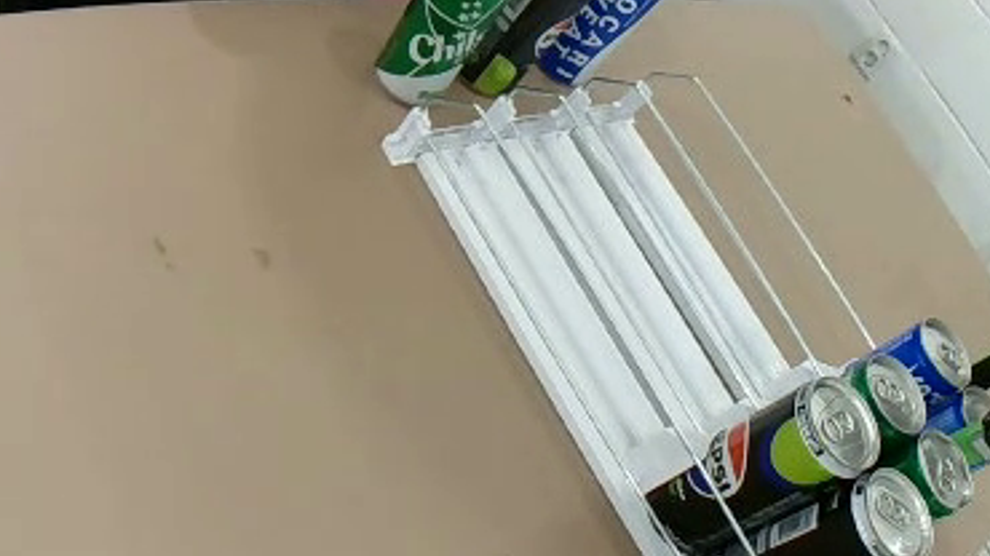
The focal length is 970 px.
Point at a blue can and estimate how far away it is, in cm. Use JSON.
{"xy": [927, 351], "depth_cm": 59.2}
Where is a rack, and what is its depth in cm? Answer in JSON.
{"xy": [654, 351], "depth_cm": 63.6}
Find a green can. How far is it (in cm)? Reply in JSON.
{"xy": [932, 461], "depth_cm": 53.0}
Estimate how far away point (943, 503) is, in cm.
51.9
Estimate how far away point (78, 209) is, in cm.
43.9
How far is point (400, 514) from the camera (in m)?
0.474
